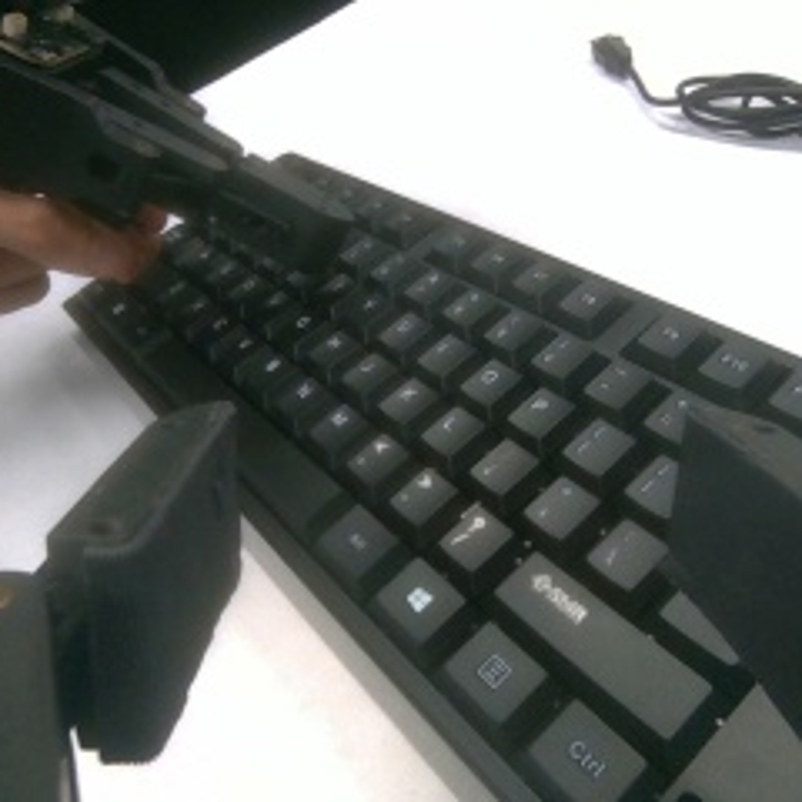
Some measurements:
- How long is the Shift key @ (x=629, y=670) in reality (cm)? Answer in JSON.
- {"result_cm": 4}
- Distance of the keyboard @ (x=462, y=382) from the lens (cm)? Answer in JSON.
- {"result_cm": 21}
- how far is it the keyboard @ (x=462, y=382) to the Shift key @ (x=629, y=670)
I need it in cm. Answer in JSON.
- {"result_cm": 9}
